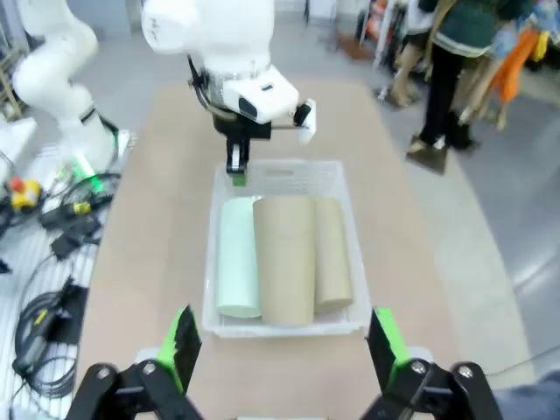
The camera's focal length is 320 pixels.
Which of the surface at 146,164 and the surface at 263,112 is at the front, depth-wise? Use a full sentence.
Between the surface at 146,164 and the surface at 263,112, the one more in the foreground is the surface at 263,112.
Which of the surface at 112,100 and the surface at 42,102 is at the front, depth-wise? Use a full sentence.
Between the surface at 112,100 and the surface at 42,102, the one more in the foreground is the surface at 42,102.
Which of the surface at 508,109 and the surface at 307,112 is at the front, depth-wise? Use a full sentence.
Between the surface at 508,109 and the surface at 307,112, the one more in the foreground is the surface at 307,112.
